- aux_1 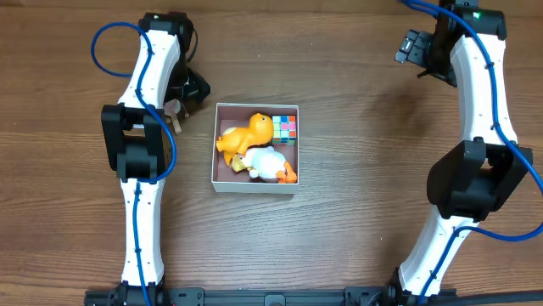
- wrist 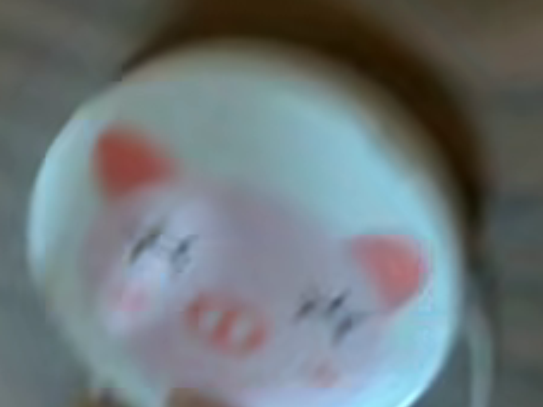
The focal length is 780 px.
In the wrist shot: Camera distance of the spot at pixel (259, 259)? 3.5 in
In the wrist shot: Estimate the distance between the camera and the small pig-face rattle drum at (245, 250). 3.5 in
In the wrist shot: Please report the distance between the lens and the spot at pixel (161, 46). 3.6 in
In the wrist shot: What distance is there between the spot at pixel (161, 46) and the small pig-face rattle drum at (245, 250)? 1.0 in
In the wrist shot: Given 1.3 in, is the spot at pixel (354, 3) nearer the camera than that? No
